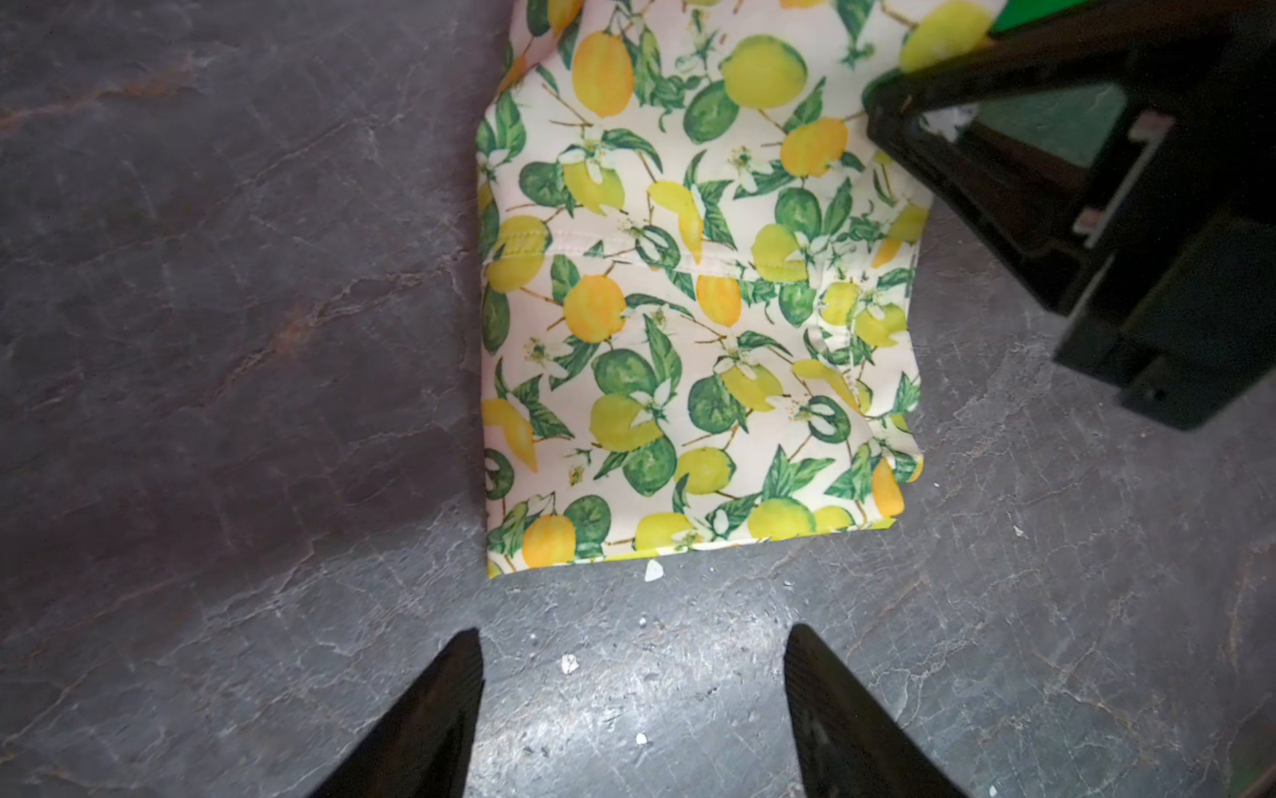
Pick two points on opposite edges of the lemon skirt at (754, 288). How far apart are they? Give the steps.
Physical size: about 18.2 cm
Endpoints: (483, 288), (911, 288)
Size in pixels = 911 - 483 = 428 px
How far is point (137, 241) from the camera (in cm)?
16.1
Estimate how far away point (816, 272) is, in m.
0.192
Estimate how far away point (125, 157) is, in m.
0.162
